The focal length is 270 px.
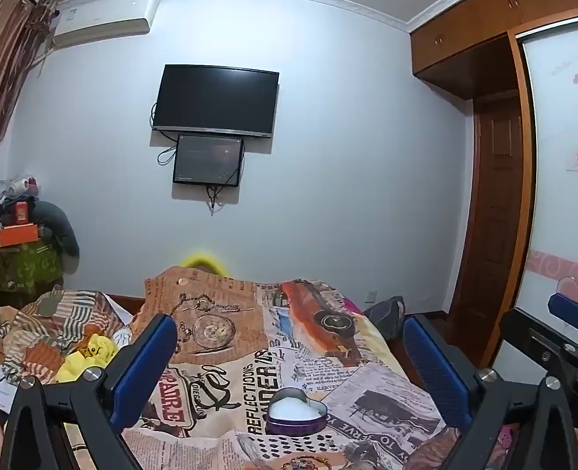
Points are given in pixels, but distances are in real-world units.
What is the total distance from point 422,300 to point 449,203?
2.809 ft

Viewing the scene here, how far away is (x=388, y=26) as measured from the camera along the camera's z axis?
161.7 centimetres

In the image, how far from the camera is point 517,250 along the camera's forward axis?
0.930 metres

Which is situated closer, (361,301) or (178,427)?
(178,427)

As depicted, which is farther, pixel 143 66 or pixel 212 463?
pixel 143 66

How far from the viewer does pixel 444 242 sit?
79.54 inches

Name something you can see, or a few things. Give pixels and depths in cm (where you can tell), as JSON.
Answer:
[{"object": "wardrobe", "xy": [576, 153]}, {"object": "TV", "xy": [215, 101], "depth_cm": 141.7}, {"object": "purple heart-shaped tin", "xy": [294, 412], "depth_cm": 37.4}, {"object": "printed cloth", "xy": [218, 387], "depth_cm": 46.8}, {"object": "cluttered stand", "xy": [20, 237]}]

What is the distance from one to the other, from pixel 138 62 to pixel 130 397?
1.953 meters

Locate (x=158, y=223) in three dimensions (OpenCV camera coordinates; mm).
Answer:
(-796, -75, 1516)

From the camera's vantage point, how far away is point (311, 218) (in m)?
1.728

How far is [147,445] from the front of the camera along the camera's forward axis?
258mm

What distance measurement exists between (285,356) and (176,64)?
5.424 feet

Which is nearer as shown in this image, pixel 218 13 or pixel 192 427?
pixel 192 427

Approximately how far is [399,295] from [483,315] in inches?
30.18

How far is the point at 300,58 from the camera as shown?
1540mm

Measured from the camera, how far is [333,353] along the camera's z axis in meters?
0.765

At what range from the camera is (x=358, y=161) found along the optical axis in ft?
5.702

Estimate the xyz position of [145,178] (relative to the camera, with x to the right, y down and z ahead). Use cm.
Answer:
(-87.0, -34.5, 145.6)
